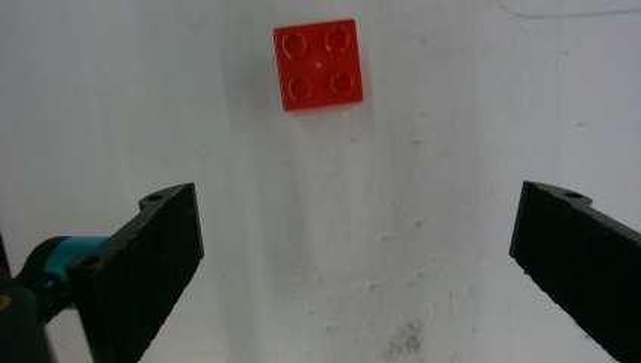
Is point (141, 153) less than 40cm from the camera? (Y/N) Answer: Y
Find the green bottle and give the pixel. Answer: Not in the image
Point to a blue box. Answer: No blue box visible
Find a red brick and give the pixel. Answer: (318, 65)
